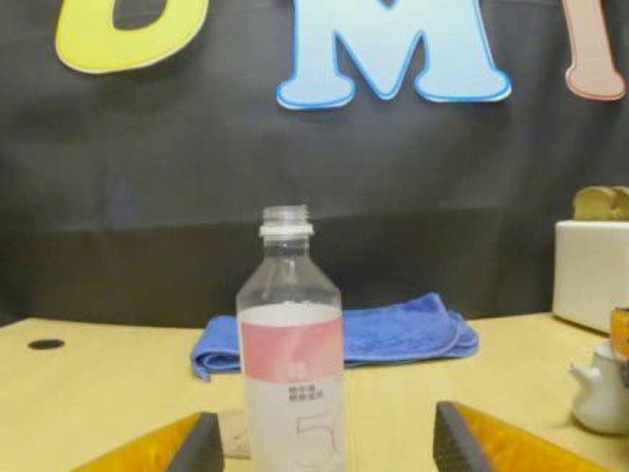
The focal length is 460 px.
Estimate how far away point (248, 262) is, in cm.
67.1
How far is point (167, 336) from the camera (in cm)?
64.3
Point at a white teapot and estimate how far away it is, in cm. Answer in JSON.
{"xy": [615, 410], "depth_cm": 25.8}
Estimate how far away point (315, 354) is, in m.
0.24
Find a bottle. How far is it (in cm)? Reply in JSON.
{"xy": [288, 302], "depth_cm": 24.0}
